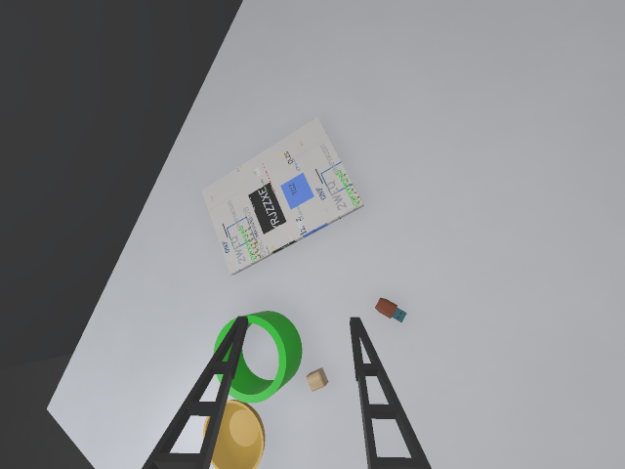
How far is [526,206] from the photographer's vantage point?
29.5cm

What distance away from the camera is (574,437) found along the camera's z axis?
0.843ft

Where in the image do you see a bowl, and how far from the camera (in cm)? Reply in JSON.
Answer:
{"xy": [238, 438], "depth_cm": 35.4}

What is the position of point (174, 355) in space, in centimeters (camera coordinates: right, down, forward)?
(-19.8, 17.3, 40.7)

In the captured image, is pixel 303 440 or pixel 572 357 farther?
pixel 303 440

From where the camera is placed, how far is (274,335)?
31.2cm

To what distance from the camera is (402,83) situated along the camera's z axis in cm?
35.7

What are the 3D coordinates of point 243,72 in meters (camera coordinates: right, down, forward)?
(-0.107, -0.251, 0.442)

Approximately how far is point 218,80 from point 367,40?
0.780 feet

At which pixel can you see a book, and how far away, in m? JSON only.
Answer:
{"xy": [279, 197], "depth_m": 0.379}

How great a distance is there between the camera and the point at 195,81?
0.600m

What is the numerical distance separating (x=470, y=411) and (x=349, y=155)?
0.311 meters

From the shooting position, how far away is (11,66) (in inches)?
14.62

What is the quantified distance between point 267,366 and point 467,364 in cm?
22.9

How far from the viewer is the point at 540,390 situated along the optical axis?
270mm

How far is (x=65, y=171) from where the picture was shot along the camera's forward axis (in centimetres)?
47.1

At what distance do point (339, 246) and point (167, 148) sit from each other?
473 mm

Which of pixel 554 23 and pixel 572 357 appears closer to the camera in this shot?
pixel 572 357

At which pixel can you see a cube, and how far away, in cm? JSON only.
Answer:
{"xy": [316, 379], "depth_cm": 32.1}

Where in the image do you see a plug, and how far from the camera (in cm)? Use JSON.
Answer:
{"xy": [390, 310], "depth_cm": 31.3}

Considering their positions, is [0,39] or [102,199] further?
[102,199]
